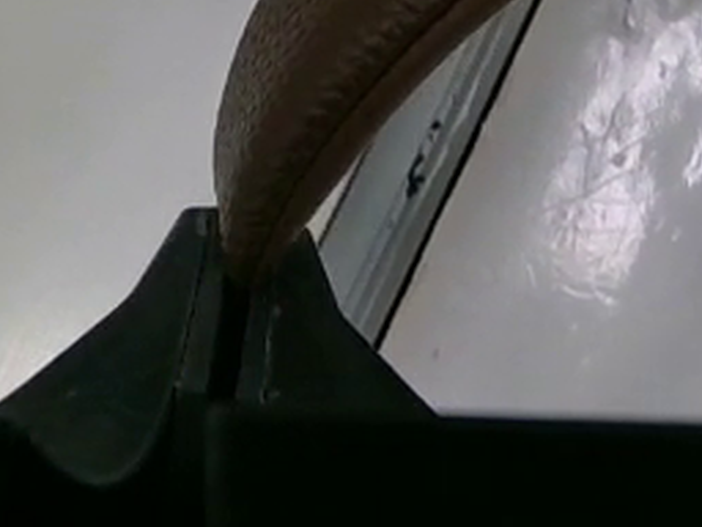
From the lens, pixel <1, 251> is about 0.452 m away.
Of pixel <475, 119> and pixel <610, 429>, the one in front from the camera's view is pixel <610, 429>.
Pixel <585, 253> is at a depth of 0.479 m.
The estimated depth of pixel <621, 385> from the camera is 0.476 m.
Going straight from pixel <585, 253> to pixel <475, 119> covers 0.076 m.
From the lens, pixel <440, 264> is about 0.472 m away.
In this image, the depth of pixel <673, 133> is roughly 0.490 m.
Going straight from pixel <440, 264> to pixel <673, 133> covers 0.124 m.
